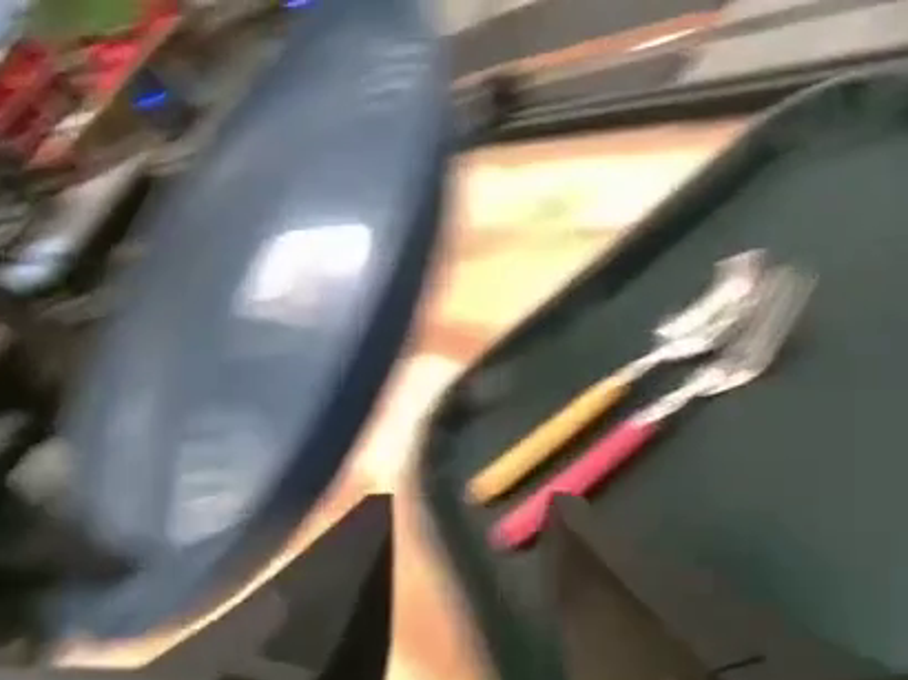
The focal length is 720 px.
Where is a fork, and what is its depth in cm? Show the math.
Position in the image: (751, 353)
Edge pixels: (525, 543), (814, 278)
Span in the image = sqrt((814 - 525)^2 + (543 - 278)^2) = 392 px
Actual span: about 20.0 cm
Depth = focal length * actual span / span in the image = 720 * 20.0 / 392 = 36.7 cm
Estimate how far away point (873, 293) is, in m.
0.337
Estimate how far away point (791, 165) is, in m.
0.419
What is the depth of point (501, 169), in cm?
64.7
